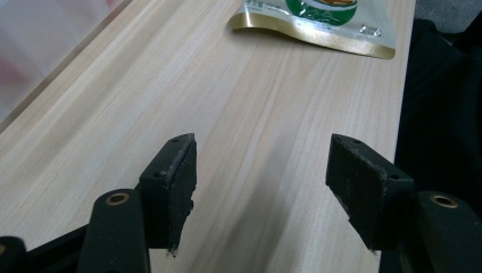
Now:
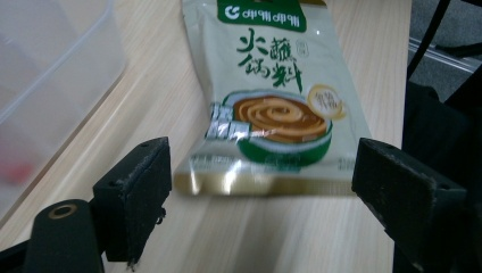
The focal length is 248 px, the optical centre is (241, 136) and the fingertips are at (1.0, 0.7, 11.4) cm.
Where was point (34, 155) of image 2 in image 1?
out of view
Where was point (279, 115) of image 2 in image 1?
out of view
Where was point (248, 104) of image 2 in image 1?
out of view
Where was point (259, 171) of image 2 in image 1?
[300, 20]
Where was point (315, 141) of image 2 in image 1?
[344, 7]
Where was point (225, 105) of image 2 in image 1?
out of view
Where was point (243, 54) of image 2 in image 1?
out of view
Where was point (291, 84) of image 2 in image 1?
out of view
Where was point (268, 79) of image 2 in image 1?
out of view
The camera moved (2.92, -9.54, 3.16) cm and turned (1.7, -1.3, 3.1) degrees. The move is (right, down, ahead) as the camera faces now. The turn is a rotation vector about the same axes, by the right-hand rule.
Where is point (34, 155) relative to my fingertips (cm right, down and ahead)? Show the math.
In image 1: out of view, so can't triangulate
Depth by eye ≈ 12.2 cm
Right of the camera = (x − centre x) × depth ÷ focal length = (34 − 241) × 12.2 ÷ 248 = -10.2 cm
Down from the camera = (y − centre y) × depth ÷ focal length = (155 − 136) × 12.2 ÷ 248 = 0.9 cm
Offset = (right, down, depth) − fingertips = (-10.2, 0.9, 12.2) − (1.0, 0.7, 11.4) = (-11.2, 0.2, 0.8) cm
Is that point where the fingertips would close? no
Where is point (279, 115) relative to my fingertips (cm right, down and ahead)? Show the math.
In image 1: out of view, so can't triangulate
Depth by eye ≈ 14.9 cm
Right of the camera = (x − centre x) × depth ÷ focal length = (279 − 241) × 14.9 ÷ 248 = 2.3 cm
Down from the camera = (y − centre y) × depth ÷ focal length = (115 − 136) × 14.9 ÷ 248 = -1.3 cm
Offset = (right, down, depth) − fingertips = (2.3, -1.3, 14.9) − (1.0, 0.7, 11.4) = (1.3, -2.0, 3.5) cm
Is that point where the fingertips would close? no
